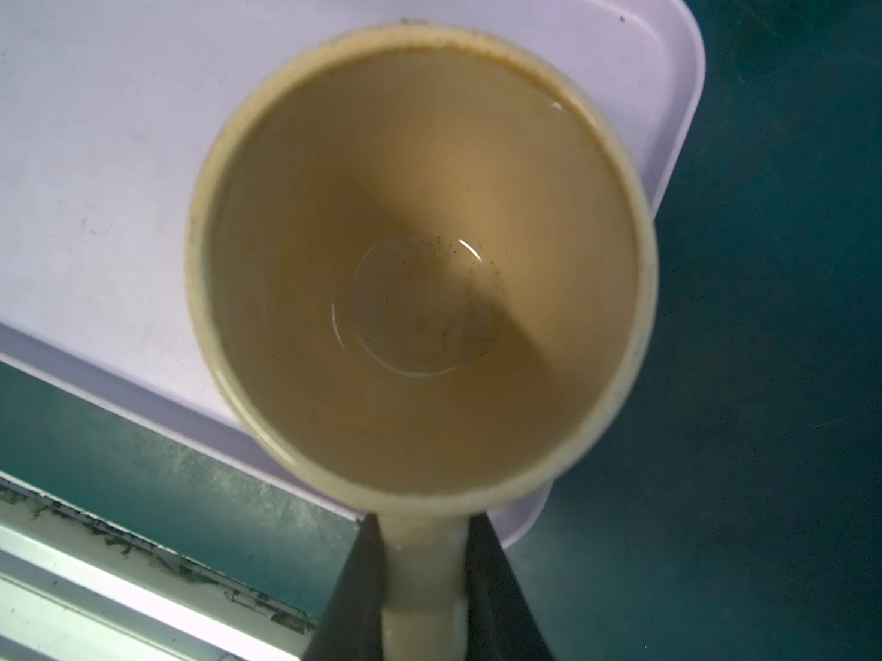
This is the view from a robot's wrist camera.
1. Please state the horizontal and vertical adjustment that aligns the gripper's axis with the mustard-tan cup at column 494, row 292. Measure in metres.
right: 0.027 metres, up: 0.033 metres
2. Please state the horizontal and vertical adjustment that aligns the gripper's axis with the tray at column 39, row 97. Measure in metres.
left: 0.152 metres, up: 0.083 metres
3. How far forward until the jaws are level with the tray at column 39, row 97? Measure in metres.
about 0.123 metres
4. Along the approach direction, how far is the mustard-tan cup at column 494, row 292 past the fingertips? Measure in metres.
about 0.053 metres
